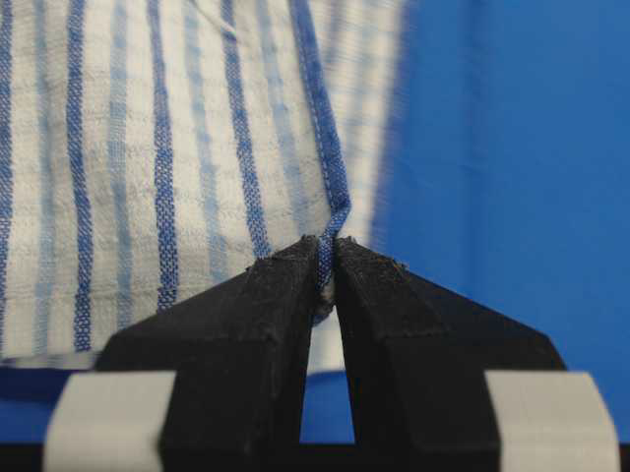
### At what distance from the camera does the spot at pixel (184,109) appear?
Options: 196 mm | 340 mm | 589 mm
196 mm

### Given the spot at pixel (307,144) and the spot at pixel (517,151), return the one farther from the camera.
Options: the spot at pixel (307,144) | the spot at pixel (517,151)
the spot at pixel (517,151)

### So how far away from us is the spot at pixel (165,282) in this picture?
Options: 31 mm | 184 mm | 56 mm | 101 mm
184 mm

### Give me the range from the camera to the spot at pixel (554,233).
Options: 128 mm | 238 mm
238 mm

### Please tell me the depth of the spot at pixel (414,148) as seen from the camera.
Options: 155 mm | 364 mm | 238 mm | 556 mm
238 mm

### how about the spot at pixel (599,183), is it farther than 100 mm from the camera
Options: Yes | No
Yes

